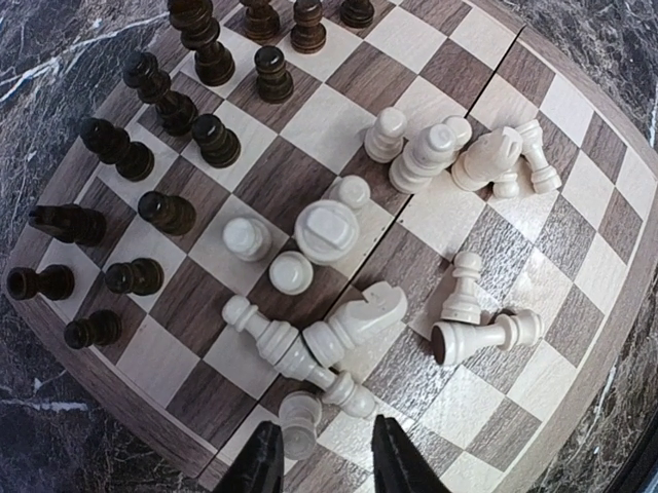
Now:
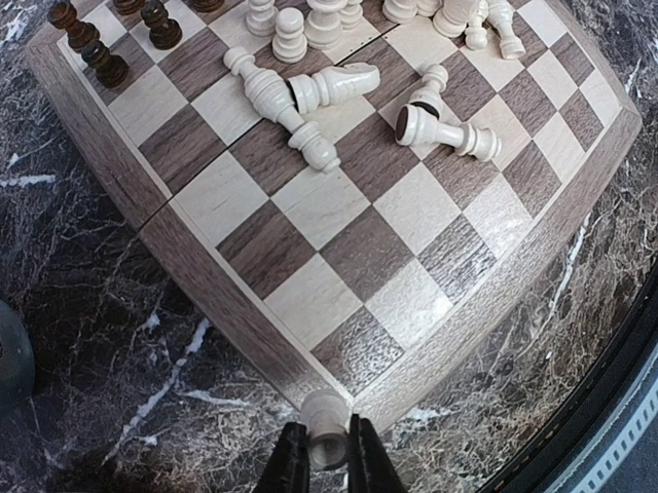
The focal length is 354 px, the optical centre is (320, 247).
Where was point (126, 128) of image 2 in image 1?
[146, 389]
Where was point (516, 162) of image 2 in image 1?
[558, 319]
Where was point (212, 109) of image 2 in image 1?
[228, 364]
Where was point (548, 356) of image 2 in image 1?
[596, 451]
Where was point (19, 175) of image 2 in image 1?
[48, 400]
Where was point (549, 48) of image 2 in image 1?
[580, 148]
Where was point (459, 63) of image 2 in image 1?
[489, 224]
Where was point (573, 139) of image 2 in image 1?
[614, 256]
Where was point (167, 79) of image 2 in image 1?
[167, 332]
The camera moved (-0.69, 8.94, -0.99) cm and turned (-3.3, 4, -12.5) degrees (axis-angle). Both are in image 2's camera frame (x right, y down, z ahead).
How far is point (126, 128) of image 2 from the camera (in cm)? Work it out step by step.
Same point in image 1: (146, 389)
Lens distortion: too large to triangulate
Depth by eye ≈ 13.8 cm
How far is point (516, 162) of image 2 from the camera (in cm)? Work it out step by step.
Same point in image 1: (558, 319)
Lens distortion: too large to triangulate
Depth by eye ≈ 15.4 cm
